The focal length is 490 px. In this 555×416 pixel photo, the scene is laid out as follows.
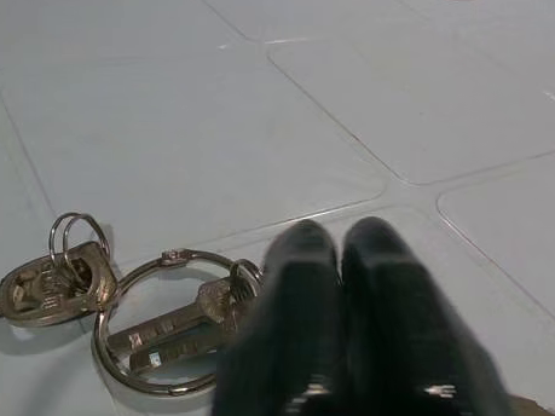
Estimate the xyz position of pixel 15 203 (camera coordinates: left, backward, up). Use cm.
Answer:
(7.5, -14.2, 0.1)

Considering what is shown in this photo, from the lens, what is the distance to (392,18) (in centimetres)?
26.0

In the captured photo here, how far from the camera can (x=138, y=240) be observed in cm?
13.6

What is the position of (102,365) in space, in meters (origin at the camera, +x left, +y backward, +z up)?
(0.039, -0.110, -0.035)

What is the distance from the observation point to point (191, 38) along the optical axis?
8.78 inches

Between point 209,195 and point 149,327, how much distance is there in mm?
49

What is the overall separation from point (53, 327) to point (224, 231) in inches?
1.95

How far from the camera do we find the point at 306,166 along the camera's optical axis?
6.53 inches

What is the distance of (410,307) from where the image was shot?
66mm

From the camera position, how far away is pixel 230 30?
0.231 metres

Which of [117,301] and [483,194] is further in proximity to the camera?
[483,194]

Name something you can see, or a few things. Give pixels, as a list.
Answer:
- larger ring [100,345]

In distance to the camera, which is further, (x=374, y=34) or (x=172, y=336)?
(x=374, y=34)

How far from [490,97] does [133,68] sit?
150 mm

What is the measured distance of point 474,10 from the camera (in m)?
0.279

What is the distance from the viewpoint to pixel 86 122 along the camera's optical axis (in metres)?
0.172

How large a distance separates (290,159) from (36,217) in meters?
0.080

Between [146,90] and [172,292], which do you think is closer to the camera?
[172,292]
